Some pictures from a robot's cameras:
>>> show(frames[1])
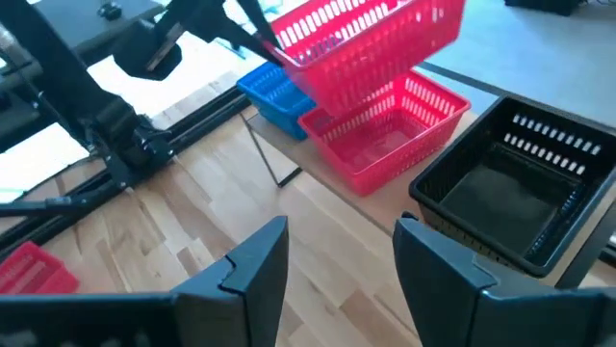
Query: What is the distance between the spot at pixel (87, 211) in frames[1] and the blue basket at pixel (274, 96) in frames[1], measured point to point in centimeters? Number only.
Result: 45.8
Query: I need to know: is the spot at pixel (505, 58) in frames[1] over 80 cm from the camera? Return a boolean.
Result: True
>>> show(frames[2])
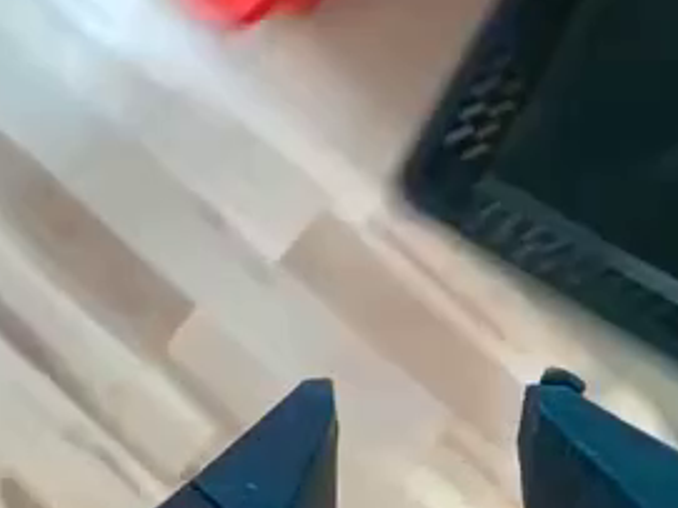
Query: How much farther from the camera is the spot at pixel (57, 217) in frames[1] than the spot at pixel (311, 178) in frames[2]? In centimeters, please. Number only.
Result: 18.2
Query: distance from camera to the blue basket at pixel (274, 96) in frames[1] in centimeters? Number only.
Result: 43.8
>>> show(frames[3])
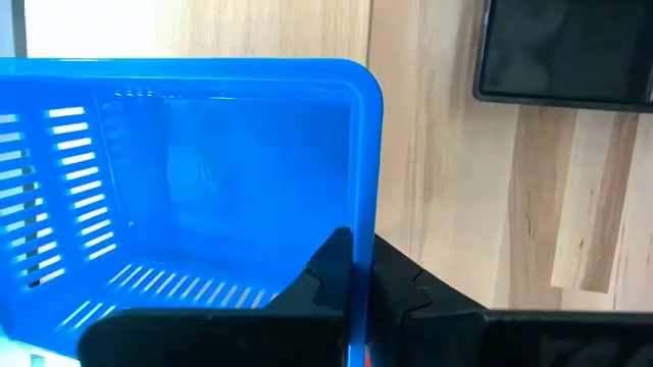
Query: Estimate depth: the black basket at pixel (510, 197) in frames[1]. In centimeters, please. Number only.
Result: 30.2
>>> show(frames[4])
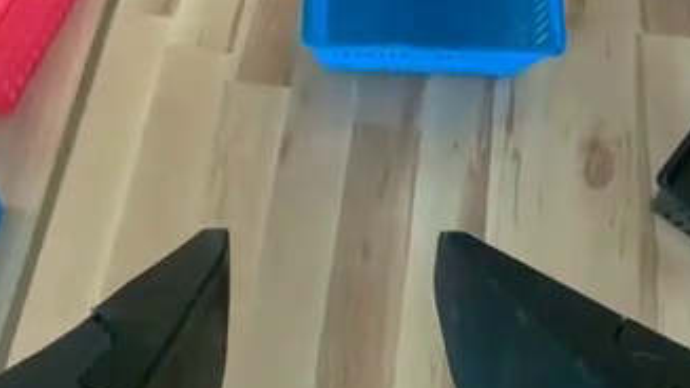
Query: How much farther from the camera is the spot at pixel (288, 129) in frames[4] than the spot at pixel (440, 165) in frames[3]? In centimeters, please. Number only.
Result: 15.0
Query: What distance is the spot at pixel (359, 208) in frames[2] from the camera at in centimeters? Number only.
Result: 40.3
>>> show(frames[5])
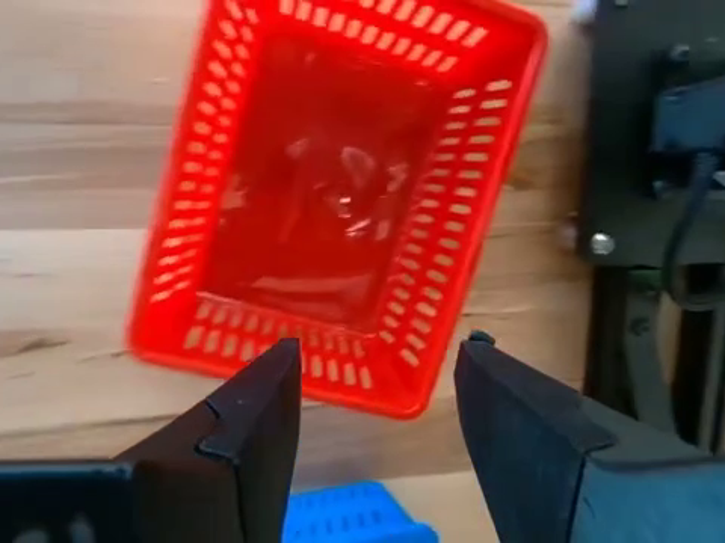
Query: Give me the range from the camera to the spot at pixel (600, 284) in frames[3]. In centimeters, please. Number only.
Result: 28.1
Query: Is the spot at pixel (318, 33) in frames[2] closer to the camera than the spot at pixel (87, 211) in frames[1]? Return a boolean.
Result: True
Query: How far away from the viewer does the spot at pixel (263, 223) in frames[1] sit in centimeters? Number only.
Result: 51.7
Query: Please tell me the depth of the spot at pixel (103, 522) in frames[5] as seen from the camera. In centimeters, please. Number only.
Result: 3.4
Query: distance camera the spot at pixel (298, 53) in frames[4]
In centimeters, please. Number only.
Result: 46.3
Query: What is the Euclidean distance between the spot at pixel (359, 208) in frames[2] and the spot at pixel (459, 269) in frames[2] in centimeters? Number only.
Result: 5.8
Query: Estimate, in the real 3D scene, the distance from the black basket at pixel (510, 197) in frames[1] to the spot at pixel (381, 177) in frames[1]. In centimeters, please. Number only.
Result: 12.5
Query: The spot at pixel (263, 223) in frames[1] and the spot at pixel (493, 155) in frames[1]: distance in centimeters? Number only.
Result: 34.7
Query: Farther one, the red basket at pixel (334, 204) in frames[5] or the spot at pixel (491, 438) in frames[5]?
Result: red basket at pixel (334, 204) in frames[5]
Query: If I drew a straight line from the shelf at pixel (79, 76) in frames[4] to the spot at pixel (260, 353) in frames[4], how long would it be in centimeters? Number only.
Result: 19.3
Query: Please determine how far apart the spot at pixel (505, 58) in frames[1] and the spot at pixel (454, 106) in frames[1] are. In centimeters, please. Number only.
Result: 210.3
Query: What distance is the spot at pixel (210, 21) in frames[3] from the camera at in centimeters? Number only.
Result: 32.1
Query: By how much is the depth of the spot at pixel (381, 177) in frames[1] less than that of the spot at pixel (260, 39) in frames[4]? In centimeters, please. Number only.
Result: 13.6
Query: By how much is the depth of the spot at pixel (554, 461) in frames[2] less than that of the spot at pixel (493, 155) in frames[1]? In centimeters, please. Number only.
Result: 24.5
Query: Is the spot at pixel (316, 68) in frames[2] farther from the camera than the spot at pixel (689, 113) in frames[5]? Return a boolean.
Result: True
